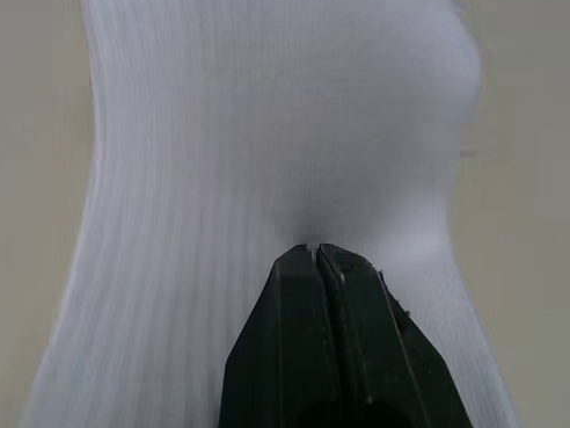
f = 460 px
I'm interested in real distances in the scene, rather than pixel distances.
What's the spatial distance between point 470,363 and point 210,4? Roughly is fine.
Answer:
0.09 m
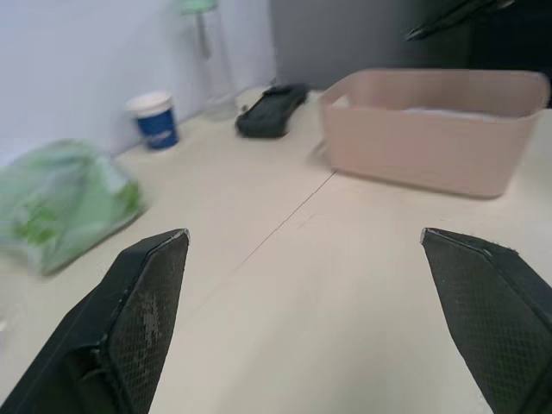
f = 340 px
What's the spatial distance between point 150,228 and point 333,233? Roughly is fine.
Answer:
0.22 m
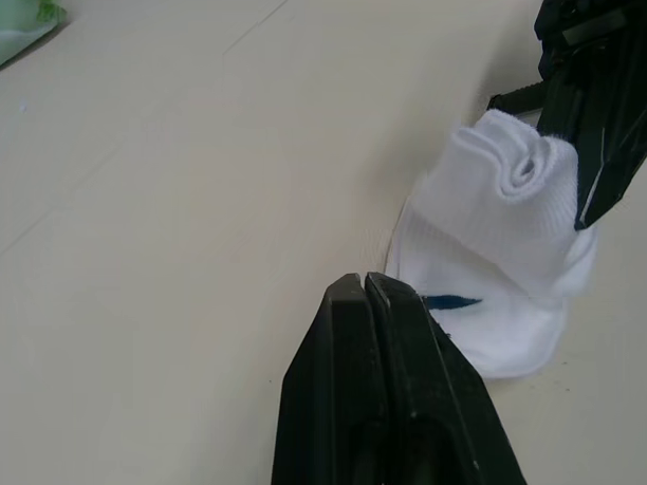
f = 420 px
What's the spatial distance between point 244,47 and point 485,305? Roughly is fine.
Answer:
0.30 m
